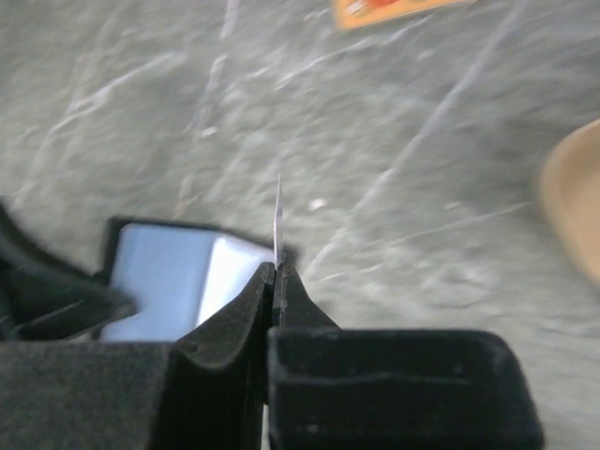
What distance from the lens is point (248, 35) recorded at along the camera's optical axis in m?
0.33

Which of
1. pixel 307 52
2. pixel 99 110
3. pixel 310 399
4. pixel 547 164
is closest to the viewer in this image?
pixel 310 399

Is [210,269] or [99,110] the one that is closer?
[210,269]

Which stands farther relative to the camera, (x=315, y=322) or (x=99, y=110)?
(x=99, y=110)

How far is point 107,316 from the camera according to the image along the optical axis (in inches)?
11.71

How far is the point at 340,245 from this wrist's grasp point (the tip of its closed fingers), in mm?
165

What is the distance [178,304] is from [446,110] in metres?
0.25

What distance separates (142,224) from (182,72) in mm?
141

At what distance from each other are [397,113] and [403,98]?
11mm

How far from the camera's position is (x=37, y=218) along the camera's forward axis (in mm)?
405

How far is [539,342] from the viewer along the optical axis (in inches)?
10.67

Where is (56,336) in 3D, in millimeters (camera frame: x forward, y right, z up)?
(282, -171, -78)

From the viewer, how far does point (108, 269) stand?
0.988 feet

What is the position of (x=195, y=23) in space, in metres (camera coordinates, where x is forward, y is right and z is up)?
(0.343, -0.089, 0.172)

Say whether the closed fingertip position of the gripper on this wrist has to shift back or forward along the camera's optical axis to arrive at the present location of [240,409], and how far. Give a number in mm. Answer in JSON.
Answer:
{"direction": "back", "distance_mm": 94}

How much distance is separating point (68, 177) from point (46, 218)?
5.0 centimetres

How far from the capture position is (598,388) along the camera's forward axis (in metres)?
0.26

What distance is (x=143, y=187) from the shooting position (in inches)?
14.31

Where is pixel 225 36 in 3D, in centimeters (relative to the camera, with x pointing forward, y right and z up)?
(33.5, -6.2, 15.7)

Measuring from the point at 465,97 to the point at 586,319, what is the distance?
16.6 cm

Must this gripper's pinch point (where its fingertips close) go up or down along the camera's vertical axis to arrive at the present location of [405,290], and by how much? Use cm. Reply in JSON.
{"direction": "down", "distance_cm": 2.9}

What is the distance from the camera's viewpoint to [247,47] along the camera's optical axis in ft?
1.08

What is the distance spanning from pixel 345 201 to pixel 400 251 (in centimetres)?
5.5

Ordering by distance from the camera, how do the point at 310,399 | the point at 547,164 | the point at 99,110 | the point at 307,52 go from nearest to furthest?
the point at 310,399, the point at 547,164, the point at 307,52, the point at 99,110

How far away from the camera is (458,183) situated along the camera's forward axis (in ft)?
0.93

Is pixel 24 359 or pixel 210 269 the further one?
pixel 210 269

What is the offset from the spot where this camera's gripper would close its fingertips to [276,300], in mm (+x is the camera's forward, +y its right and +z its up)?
(-44, 1, -2)
